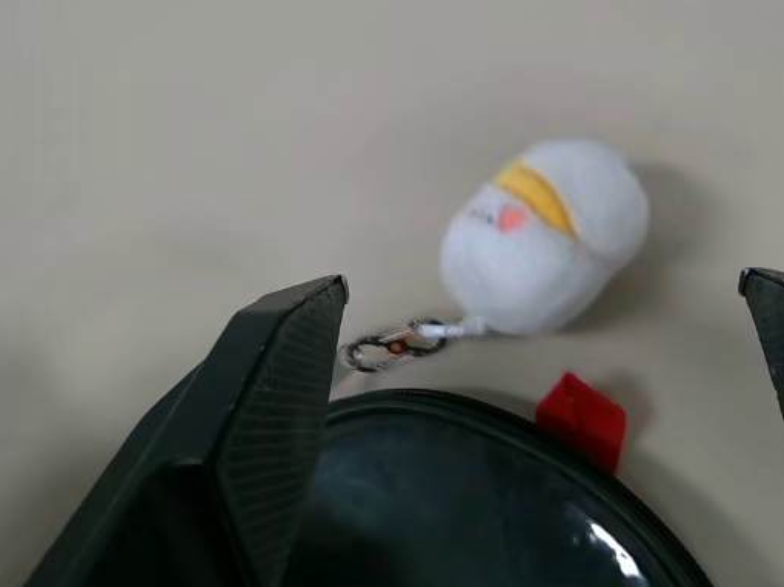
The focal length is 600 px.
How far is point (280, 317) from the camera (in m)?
0.08
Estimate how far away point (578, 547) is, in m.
0.14
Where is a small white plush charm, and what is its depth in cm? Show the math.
Position in the image: (543, 235)
Edge pixels: (465, 311), (624, 164)
Span in the image = √((624 − 465)² + (311 − 164)²) = 217 px
True span ≈ 6.4 cm
Distance from the camera = focal length × true span ÷ span in the image = 600 × 6.4 ÷ 217 = 17.7 cm
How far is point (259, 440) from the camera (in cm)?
6.5
